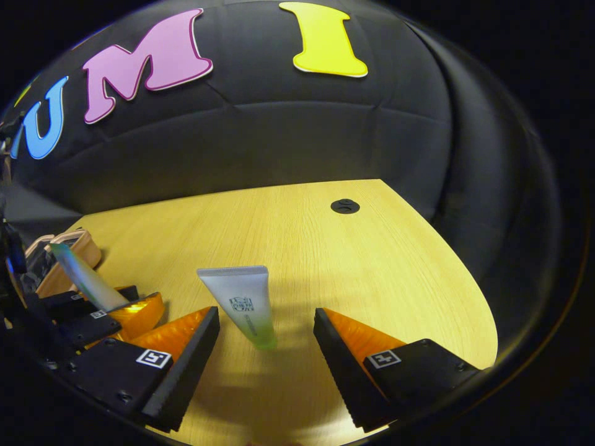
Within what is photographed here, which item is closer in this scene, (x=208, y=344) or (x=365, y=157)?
(x=208, y=344)

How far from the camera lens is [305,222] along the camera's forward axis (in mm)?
340

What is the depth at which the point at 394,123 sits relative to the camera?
38.3 cm

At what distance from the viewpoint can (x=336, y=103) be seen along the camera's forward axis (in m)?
0.345

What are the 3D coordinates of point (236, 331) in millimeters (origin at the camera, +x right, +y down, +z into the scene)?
(-57, 126, 167)

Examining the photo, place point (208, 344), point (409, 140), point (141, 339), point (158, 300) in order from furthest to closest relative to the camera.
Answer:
point (409, 140) → point (158, 300) → point (208, 344) → point (141, 339)

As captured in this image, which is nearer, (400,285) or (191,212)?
(400,285)

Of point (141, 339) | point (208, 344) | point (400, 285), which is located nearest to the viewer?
point (141, 339)

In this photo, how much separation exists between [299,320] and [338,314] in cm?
6.7

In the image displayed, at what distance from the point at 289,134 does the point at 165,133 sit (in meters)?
0.274

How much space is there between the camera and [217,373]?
0.122 m

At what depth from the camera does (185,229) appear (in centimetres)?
34.4

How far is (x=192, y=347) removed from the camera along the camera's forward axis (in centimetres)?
7.6

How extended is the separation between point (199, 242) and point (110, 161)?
393mm

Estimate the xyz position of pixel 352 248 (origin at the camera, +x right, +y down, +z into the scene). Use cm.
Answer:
(8.1, 4.0, 27.7)

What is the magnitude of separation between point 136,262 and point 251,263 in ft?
0.712

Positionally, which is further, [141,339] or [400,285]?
[400,285]

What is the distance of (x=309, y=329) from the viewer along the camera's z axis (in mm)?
171

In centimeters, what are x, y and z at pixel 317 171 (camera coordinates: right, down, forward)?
(5.1, -13.9, 46.1)

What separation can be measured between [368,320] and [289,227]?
0.211m

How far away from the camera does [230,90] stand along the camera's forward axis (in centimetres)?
29.4

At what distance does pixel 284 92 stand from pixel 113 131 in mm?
416

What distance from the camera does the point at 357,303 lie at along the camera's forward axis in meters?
0.196
